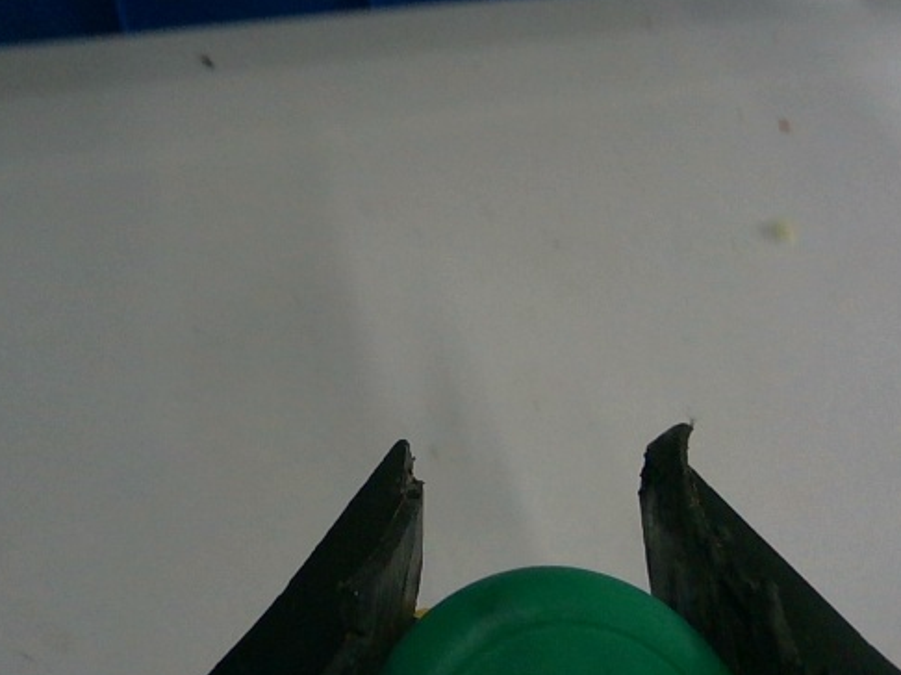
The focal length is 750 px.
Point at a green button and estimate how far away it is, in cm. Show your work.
Location: (536, 646)
Edges: (395, 648), (709, 648)
Size in the image = 709 − 395 = 314 px
Real size ≈ 3.0 cm
Distance from the camera = focal length × real size / size in the image = 750 × 3.0 / 314 = 7.2 cm
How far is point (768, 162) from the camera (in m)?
0.294
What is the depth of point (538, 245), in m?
0.258
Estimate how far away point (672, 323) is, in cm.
24.0
